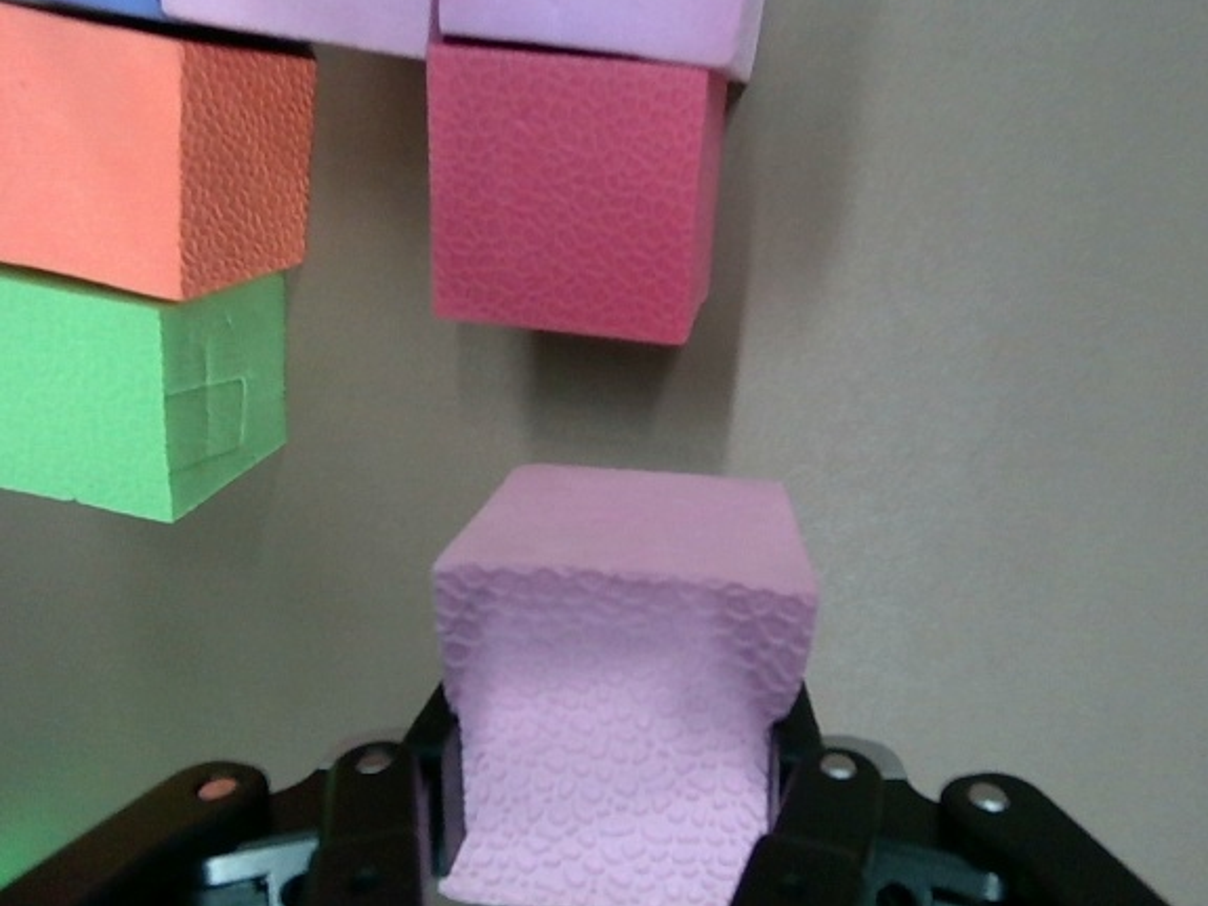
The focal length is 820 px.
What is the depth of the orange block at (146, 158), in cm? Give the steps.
Physical size ≈ 5.9 cm
Edges: (126, 288), (166, 37)
Apparent size = √((166 - 126)² + (288 - 37)²) = 254 px
Depth = focal length × physical size / apparent size = 820 × 5.9 / 254 = 19.0 cm
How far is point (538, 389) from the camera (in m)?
0.253
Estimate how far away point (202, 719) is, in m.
0.313
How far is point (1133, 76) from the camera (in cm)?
20.6
